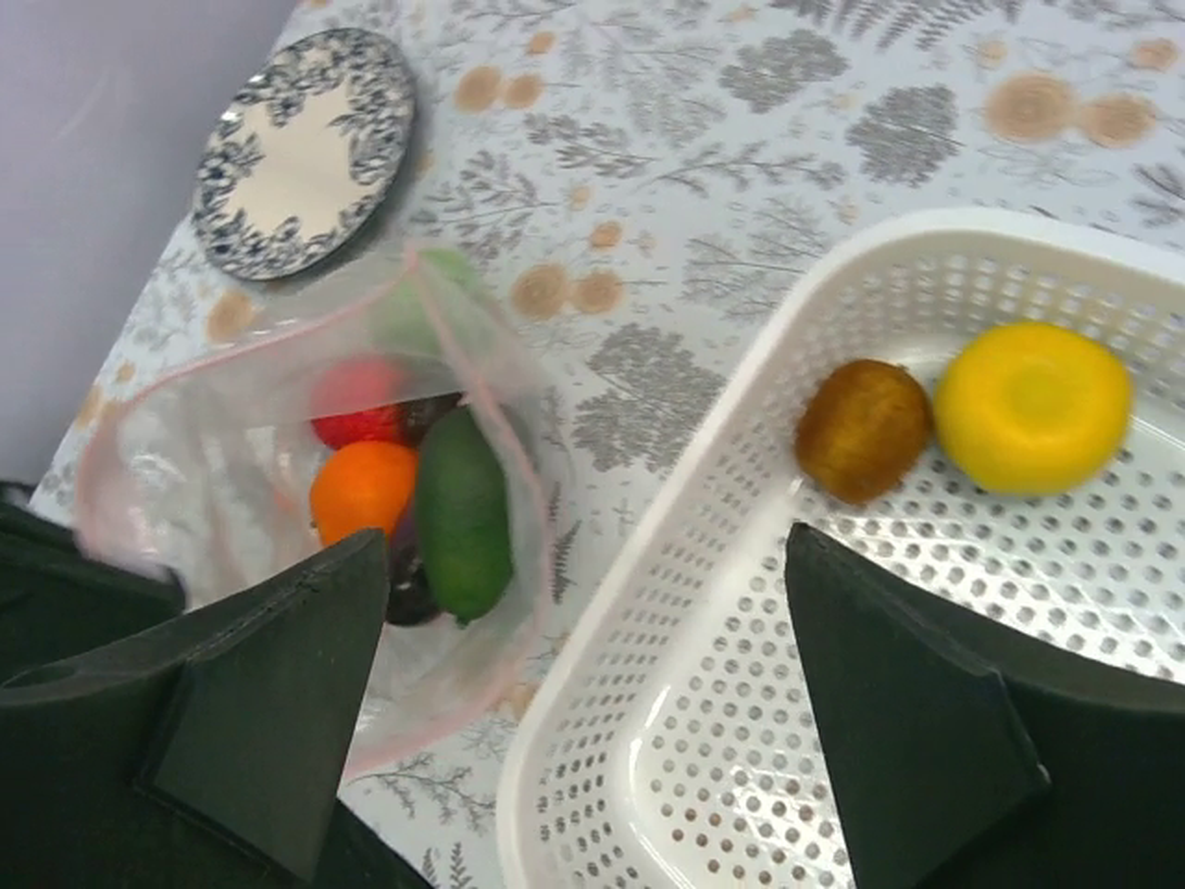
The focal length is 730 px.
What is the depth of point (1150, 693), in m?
0.070
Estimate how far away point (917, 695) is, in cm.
9.0
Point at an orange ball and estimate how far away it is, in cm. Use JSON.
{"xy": [363, 486], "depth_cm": 39.2}
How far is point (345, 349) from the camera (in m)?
0.197
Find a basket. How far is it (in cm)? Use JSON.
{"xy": [663, 763], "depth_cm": 36.6}
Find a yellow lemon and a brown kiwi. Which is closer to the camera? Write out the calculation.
Yellow lemon: at (1034, 399), depth ≈ 29.1 cm
Brown kiwi: at (865, 426), depth ≈ 32.3 cm
Comparison: 29.1 < 32.3
Closer to the camera: yellow lemon
